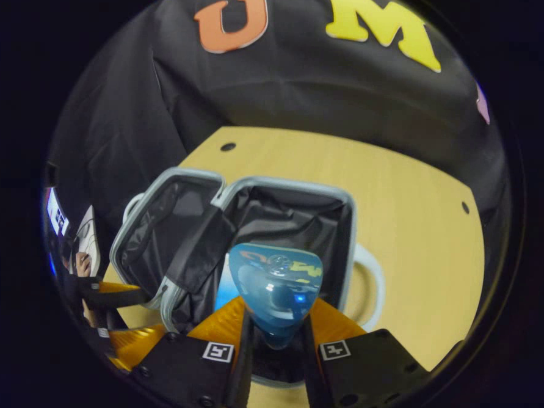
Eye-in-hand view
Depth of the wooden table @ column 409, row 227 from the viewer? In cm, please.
31.7 centimetres
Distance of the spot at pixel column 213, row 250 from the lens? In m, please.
0.287 metres
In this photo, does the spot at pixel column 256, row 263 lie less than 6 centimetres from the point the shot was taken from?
no
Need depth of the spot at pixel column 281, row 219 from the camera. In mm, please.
344 millimetres
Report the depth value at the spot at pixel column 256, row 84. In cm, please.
50.9 centimetres
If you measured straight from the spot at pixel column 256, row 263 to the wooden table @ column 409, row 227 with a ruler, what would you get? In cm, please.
36.4 centimetres
